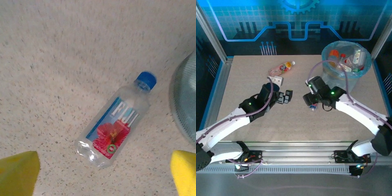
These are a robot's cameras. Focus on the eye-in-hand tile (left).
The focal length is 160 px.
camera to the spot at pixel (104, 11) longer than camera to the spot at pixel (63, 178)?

Yes.

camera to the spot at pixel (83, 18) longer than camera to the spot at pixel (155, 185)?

Yes.

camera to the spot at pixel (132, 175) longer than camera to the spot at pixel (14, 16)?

No.

